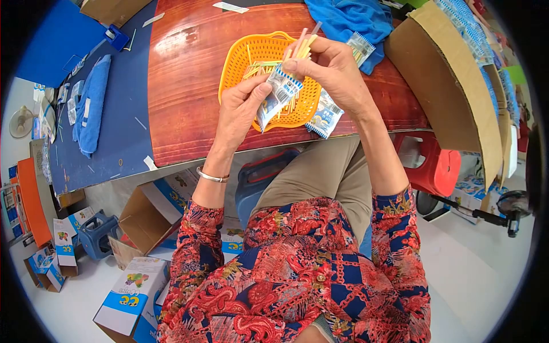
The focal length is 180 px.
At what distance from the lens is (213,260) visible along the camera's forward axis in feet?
0.889

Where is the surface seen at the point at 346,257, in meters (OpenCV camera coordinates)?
(0.119, 0.133, 0.235)

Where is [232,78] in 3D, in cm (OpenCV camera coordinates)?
(-7.9, -19.7, 33.2)

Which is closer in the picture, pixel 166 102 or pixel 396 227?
pixel 396 227

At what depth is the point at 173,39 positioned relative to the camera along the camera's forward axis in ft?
1.109

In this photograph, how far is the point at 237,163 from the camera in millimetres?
1066

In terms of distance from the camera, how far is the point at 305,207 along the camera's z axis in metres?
0.415

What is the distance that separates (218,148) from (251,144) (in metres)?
0.146

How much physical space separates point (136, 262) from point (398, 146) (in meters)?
1.576

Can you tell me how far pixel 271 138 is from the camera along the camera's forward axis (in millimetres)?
403

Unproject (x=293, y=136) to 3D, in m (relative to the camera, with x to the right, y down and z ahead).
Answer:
(0.053, -0.082, 0.399)

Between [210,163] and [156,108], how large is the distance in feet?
0.926

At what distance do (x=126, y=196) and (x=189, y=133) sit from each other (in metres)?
1.257

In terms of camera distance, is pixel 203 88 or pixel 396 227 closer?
pixel 396 227

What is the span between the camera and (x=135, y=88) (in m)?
0.365

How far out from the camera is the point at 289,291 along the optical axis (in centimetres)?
18.2

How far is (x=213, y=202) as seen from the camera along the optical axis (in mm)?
310

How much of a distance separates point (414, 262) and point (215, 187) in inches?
13.74

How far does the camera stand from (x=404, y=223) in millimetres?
226

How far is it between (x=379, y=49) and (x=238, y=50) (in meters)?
0.362
